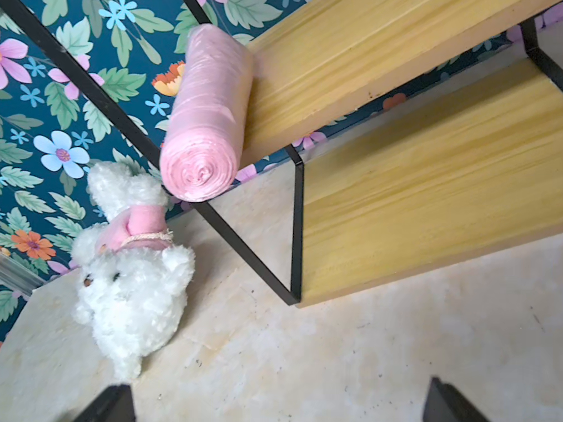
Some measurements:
Question: How far is the fingertip position from the pink roll at pixel (204, 136)?
Answer: 14.8 cm

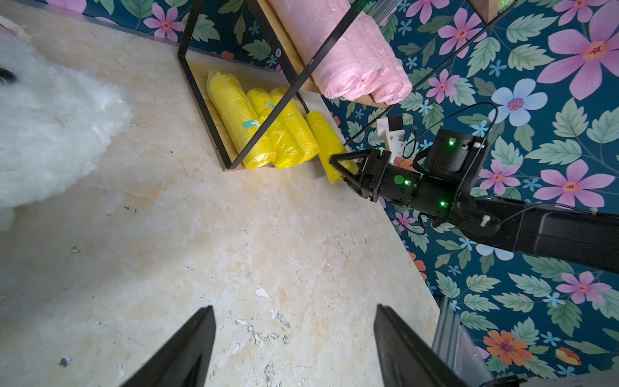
Question: How far is the fingertip position from the yellow roll at pixel (332, 147)?
Answer: 34.1 cm

